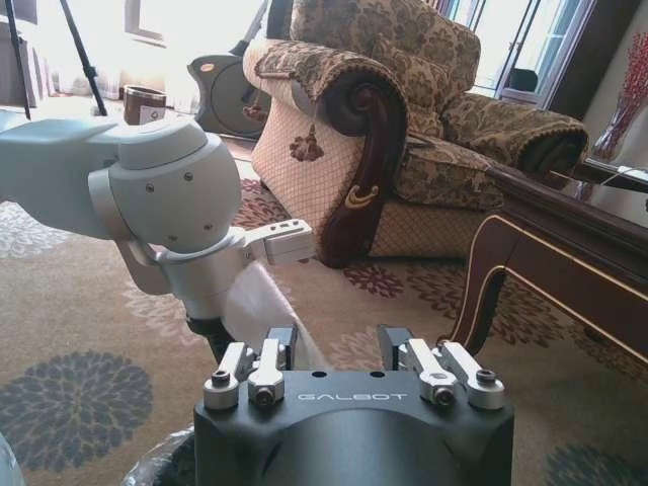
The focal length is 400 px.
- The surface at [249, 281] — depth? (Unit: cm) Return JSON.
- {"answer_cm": 31.2}
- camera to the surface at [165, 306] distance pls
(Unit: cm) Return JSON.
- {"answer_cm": 97.5}
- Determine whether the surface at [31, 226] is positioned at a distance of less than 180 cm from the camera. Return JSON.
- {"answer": true}
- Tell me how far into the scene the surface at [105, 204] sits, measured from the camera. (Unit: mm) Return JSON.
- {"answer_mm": 266}
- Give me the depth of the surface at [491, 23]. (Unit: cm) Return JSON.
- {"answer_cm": 306.3}
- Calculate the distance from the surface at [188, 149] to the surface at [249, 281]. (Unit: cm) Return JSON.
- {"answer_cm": 11.0}
